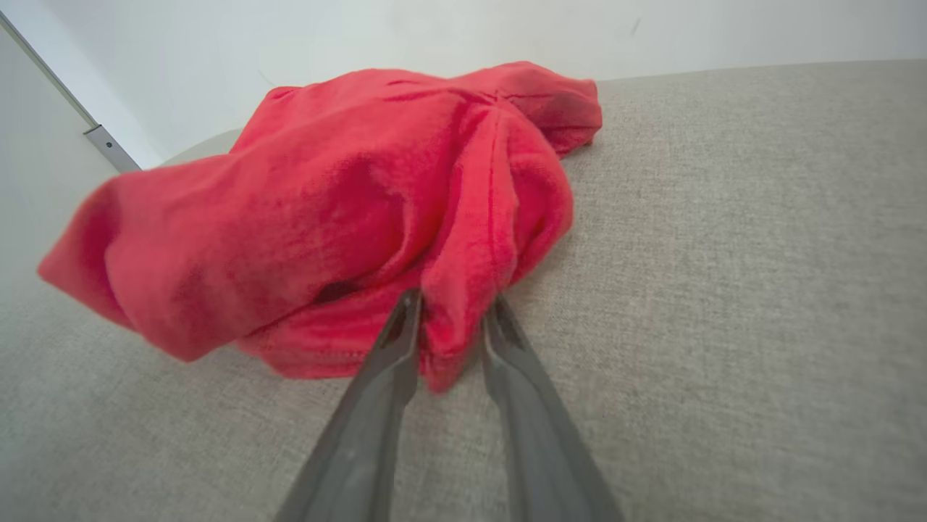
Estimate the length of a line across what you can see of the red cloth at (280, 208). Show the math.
Physical size ≈ 12.8 cm
Endpoints: (96, 191), (563, 234)
Size in the image = √((563 - 96)² + (234 - 191)²) = 469 px
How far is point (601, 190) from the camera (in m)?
0.145
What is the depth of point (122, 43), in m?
0.664
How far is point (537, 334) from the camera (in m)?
0.105
